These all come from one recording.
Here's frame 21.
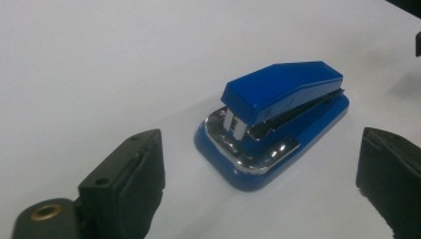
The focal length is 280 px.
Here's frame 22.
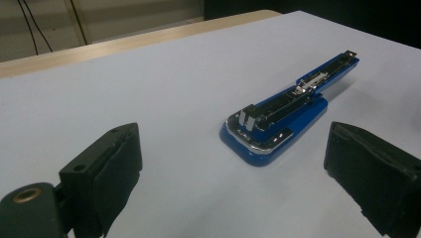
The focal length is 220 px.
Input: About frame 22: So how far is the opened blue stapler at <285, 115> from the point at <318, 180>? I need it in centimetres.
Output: Looks like 6.4 cm.
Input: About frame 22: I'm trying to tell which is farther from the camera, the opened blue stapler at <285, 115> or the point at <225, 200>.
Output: It would be the opened blue stapler at <285, 115>.
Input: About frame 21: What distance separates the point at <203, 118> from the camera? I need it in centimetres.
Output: Depth: 20.6 cm.
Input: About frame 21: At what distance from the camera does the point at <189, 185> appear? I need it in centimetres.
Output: Approximately 16.6 cm.
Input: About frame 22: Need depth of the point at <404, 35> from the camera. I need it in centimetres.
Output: 65.4 cm.
